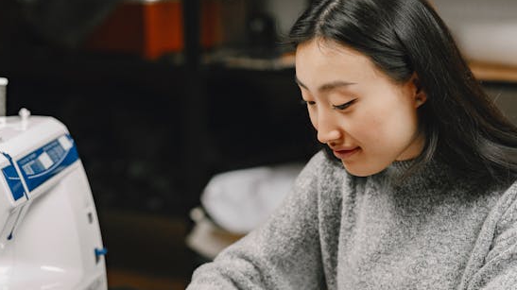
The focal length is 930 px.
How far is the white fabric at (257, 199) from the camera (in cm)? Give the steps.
Opposite edges: (200, 201), (291, 188)
True span ≈ 26.6 cm
Span in the image = √((291 − 200)² + (201 − 188)²) = 92 px
Depth = focal length × true span ÷ span in the image = 930 × 26.6 ÷ 92 = 268.9 cm
